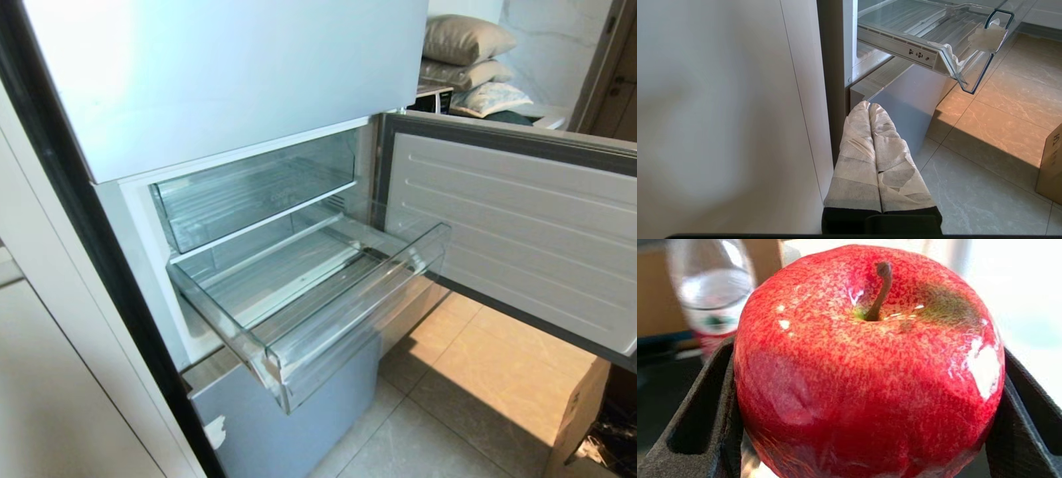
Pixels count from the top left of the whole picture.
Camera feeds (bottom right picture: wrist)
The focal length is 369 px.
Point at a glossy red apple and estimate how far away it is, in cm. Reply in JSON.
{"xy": [864, 389], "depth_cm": 6.9}
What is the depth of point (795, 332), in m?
0.076
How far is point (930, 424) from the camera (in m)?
0.070
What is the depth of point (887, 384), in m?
0.069
